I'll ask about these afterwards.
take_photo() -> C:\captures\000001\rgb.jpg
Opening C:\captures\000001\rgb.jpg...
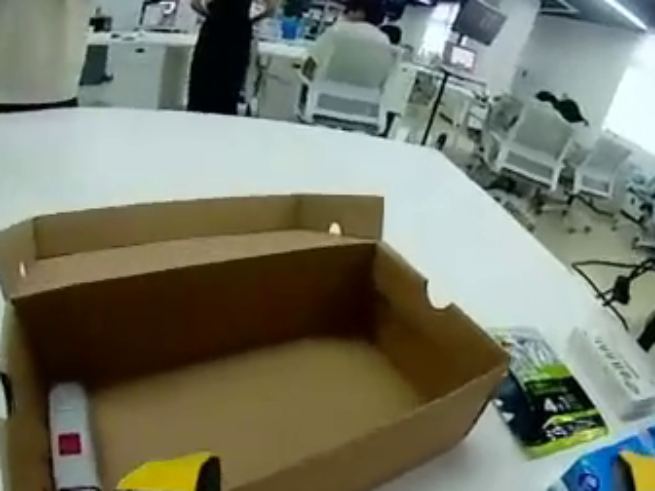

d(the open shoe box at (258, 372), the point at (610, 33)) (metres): 6.20
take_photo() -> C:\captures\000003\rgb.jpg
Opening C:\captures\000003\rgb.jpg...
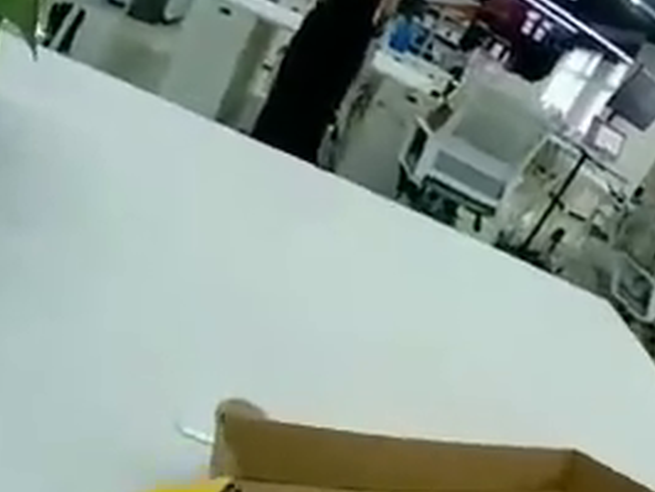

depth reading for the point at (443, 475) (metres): 0.33
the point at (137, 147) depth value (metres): 0.65
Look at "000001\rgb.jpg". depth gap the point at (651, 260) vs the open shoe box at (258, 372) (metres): 0.14
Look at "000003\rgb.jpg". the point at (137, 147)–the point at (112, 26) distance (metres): 4.12
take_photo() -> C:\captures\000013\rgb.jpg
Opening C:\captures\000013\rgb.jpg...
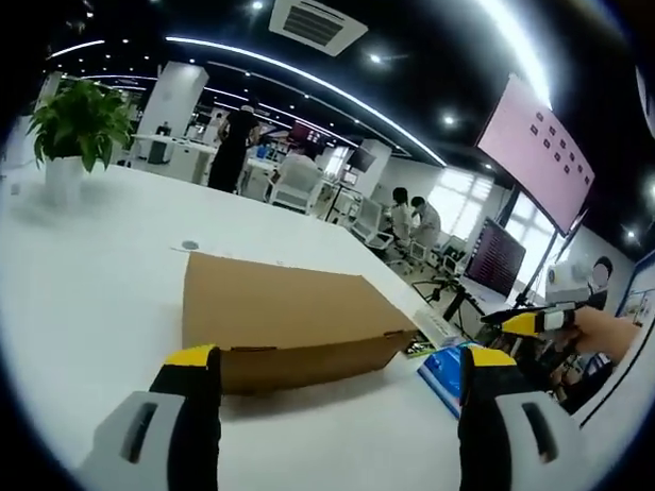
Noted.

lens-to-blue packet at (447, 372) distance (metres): 0.29
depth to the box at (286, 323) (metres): 0.21
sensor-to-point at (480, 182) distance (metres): 4.18
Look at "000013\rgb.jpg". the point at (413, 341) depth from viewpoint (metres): 0.43
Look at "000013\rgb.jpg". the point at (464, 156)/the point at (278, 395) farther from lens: point at (464, 156)
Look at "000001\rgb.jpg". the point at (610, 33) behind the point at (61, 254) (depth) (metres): 3.77
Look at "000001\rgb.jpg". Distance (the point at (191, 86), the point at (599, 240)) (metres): 3.55
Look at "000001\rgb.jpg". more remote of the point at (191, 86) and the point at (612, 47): point at (612, 47)
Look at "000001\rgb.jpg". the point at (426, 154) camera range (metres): 1.00
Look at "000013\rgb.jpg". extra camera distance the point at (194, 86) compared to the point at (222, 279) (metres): 3.35
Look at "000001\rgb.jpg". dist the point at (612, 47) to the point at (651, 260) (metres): 5.64
